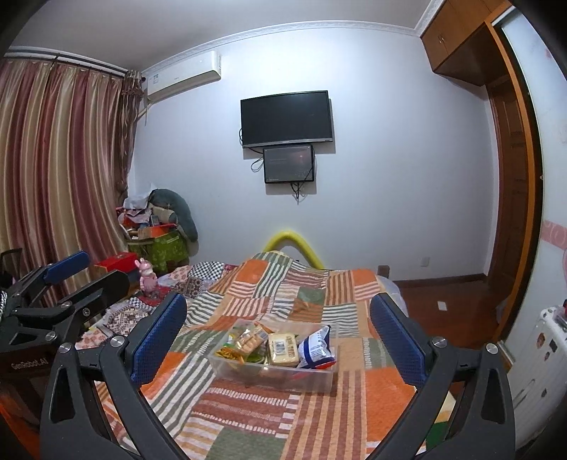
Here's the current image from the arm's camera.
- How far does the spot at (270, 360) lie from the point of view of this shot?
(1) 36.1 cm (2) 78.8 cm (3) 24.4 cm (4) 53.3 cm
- (1)
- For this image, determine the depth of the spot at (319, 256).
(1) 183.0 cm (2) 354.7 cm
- (1)
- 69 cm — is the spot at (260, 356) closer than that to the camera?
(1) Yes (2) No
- (1)
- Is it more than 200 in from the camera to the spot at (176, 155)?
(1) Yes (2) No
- (2)
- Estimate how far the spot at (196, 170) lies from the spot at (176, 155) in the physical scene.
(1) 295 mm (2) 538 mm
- (1)
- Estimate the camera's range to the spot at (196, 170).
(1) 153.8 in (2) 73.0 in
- (2)
